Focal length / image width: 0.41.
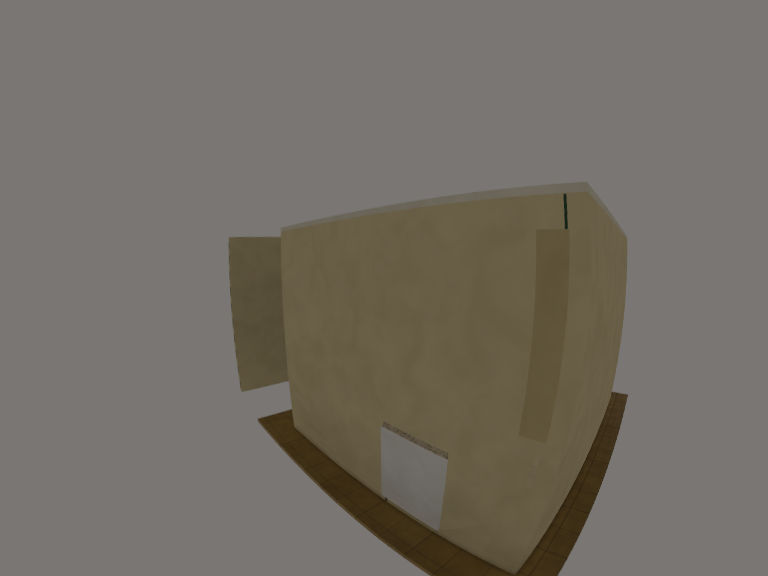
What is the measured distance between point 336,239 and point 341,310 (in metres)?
0.617

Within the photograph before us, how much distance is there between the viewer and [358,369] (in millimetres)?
2563

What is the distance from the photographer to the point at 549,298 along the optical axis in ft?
4.492

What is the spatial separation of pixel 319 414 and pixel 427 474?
1.541 meters

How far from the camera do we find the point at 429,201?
73.85 inches

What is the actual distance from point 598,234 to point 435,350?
1208 mm

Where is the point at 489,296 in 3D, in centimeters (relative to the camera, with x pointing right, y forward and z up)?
(57.3, 162.4, -4.6)

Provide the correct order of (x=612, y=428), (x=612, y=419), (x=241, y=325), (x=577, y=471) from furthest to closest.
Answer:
(x=241, y=325)
(x=612, y=419)
(x=612, y=428)
(x=577, y=471)

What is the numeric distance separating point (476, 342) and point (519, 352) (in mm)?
272

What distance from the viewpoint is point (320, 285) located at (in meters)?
2.906

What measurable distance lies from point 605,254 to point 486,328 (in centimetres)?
95.2

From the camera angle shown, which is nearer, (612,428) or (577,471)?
(577,471)

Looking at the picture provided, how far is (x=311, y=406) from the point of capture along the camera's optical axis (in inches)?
130.27

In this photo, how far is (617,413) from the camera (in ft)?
11.327

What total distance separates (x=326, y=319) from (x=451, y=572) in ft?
8.021

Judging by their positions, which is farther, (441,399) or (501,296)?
(441,399)

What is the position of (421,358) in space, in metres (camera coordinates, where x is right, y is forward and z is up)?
(0.250, 2.027, -0.469)

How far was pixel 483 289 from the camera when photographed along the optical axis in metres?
1.650

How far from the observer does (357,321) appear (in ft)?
8.255

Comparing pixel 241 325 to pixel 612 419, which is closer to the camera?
pixel 612 419

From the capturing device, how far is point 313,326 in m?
3.075

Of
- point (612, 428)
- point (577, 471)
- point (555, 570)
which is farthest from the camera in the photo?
point (612, 428)

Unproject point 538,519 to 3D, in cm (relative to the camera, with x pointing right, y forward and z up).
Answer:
(94.6, 136.9, -141.7)
